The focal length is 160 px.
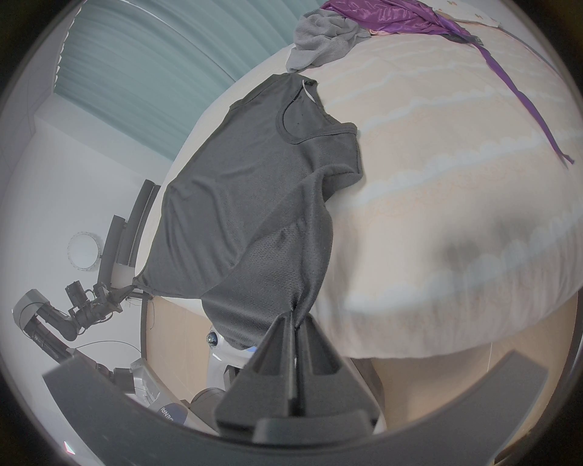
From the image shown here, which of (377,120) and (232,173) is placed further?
(232,173)

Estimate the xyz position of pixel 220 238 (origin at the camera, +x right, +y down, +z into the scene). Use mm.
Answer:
(-88, 6, 188)

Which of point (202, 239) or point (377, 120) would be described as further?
point (202, 239)

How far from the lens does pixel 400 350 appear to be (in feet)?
0.252

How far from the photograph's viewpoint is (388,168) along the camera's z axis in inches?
4.21

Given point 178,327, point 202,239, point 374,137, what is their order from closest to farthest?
point 374,137 → point 202,239 → point 178,327

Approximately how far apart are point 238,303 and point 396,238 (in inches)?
4.81

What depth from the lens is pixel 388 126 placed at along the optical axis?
0.378ft

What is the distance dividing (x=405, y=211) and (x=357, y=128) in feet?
0.315

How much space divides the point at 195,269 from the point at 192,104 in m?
2.049

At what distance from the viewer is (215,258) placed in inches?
7.13

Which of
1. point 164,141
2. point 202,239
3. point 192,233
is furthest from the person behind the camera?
point 164,141

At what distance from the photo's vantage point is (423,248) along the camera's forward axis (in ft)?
0.263

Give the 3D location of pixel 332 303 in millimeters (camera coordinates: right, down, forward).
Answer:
(29, 49, 104)

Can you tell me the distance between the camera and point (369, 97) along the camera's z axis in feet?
0.449

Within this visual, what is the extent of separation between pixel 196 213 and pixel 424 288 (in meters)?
0.323

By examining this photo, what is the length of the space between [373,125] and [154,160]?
9.317ft

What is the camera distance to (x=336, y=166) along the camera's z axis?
0.118m

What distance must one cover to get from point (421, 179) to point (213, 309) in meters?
0.201

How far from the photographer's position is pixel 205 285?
0.178 meters

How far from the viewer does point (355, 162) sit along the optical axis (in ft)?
0.392

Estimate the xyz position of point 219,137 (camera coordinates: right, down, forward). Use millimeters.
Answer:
(-191, -257, 355)
